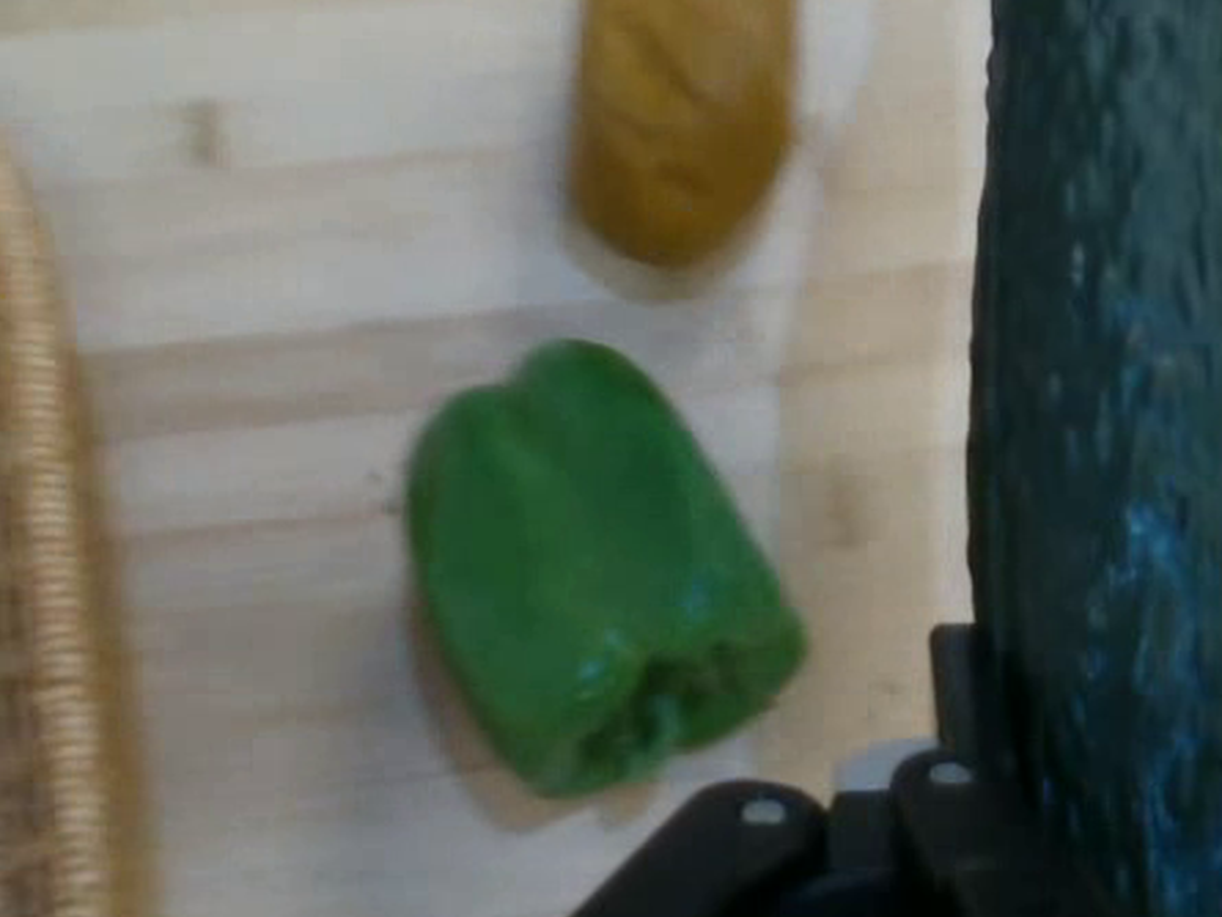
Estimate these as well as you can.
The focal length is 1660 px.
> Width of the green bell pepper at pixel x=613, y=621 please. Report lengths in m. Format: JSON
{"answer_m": 0.061}
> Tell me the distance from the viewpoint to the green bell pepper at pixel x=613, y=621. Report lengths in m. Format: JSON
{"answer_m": 0.306}
